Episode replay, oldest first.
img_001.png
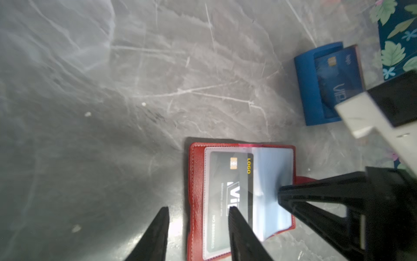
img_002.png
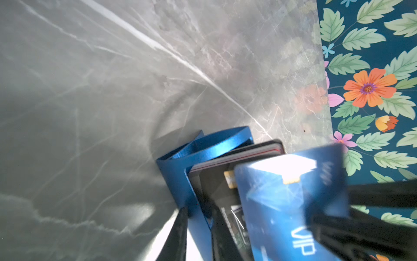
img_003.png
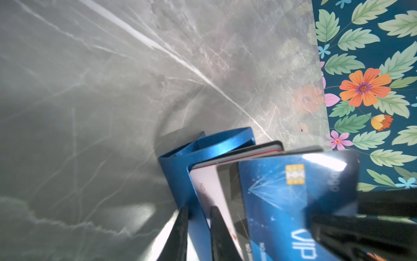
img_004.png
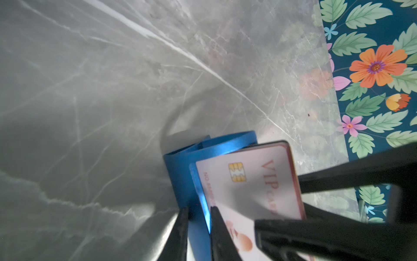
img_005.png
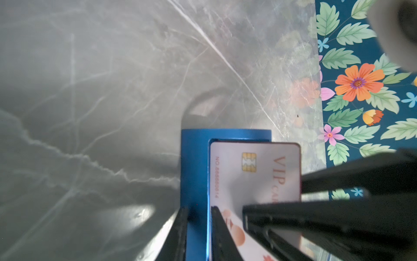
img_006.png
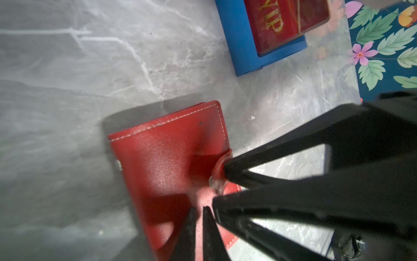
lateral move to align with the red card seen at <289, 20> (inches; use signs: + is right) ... 3
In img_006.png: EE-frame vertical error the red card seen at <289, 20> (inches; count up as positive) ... 4
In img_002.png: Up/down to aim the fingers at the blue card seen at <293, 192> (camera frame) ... up
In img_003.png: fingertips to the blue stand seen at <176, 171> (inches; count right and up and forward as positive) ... [-1, 1, 0]
